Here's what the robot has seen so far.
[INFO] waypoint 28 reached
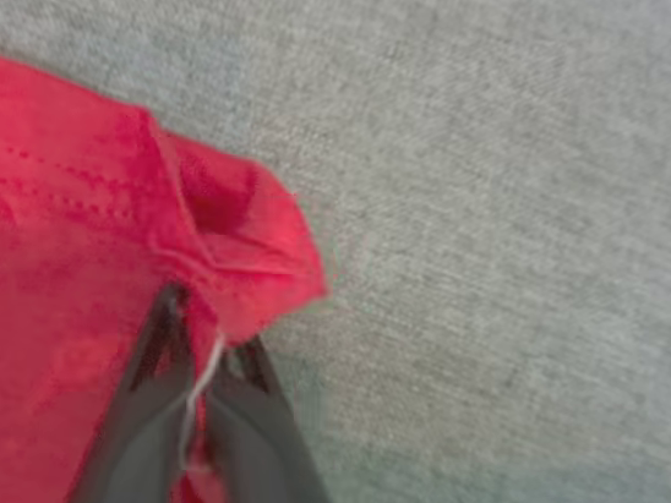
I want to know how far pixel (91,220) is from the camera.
97 mm
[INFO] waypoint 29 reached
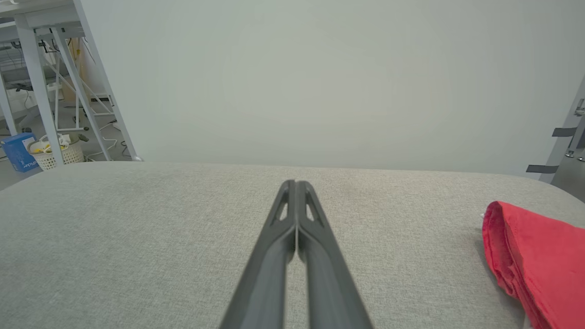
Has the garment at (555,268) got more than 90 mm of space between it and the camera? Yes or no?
yes
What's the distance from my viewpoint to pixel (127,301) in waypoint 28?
98 mm
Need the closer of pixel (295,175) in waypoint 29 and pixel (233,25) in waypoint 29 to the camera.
pixel (295,175) in waypoint 29
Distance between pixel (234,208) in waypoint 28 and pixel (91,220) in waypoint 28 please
25 mm
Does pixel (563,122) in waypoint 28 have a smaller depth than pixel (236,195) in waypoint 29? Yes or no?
yes
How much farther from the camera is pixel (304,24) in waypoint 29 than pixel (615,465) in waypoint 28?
429 mm
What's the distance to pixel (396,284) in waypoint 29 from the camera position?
246 mm
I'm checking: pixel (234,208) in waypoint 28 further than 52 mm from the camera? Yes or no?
yes
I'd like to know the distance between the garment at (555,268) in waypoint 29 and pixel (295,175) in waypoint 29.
340 mm
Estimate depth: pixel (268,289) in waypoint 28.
96 mm
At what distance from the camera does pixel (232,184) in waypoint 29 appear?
431 mm
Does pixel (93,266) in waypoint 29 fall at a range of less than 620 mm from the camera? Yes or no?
yes
